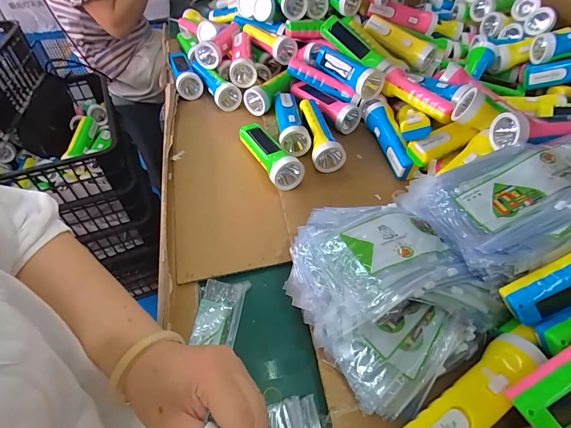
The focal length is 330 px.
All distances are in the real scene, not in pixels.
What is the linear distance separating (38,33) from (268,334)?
5.229 ft

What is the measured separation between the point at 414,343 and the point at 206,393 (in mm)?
222

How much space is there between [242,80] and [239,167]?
0.639 ft

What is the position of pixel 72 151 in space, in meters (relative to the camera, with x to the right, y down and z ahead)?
(-0.525, -0.154, 0.807)

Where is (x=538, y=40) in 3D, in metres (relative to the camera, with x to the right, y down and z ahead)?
(0.473, -0.324, 0.611)

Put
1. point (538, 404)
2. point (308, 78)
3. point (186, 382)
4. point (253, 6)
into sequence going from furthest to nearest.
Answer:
point (253, 6), point (308, 78), point (538, 404), point (186, 382)

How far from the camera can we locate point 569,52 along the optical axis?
594mm

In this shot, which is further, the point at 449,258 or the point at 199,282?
the point at 199,282

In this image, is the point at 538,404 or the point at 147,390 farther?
the point at 538,404

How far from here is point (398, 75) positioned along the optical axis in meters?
0.59

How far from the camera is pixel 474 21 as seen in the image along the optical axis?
74.6 cm

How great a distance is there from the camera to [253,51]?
758mm

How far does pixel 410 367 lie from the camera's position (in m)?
0.33

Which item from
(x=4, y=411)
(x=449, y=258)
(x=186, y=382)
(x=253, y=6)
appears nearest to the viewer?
(x=4, y=411)

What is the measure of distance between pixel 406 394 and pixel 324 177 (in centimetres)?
34.1

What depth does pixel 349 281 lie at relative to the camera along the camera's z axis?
35.5 cm

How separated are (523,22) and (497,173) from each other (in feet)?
1.72

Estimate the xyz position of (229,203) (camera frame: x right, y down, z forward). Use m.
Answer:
(-0.091, -0.016, 0.536)

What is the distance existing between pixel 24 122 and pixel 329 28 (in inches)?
30.68

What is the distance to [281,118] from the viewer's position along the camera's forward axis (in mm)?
625

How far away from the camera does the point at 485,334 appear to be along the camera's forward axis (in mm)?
355

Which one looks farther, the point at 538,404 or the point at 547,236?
the point at 547,236

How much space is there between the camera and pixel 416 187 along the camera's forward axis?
1.478ft
